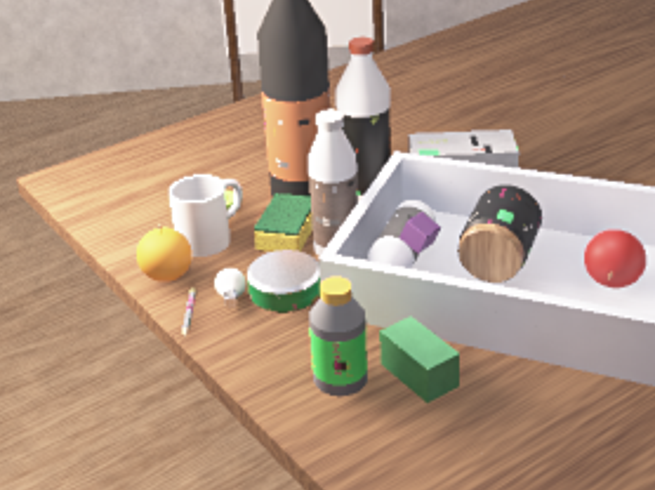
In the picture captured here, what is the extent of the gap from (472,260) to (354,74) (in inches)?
11.08

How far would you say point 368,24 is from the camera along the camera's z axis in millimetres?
2498

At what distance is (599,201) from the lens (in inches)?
46.23

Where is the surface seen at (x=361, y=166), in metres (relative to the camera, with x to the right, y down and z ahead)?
(0.044, -0.103, 1.264)

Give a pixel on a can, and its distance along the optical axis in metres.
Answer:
[283, 281], 1.095 metres

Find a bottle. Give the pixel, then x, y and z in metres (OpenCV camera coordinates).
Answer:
[293,83], at (-0.043, -0.202, 1.200)

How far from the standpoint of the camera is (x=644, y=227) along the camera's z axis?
117.1 centimetres

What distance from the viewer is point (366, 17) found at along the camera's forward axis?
248.7 cm

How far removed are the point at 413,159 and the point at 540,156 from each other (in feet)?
0.784

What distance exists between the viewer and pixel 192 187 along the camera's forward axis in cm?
122.7

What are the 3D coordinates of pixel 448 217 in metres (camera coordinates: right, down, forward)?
(0.154, -0.035, 1.254)

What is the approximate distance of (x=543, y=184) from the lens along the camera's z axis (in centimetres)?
119.0

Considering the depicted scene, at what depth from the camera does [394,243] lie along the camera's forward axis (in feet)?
3.661

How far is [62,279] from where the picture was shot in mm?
2810
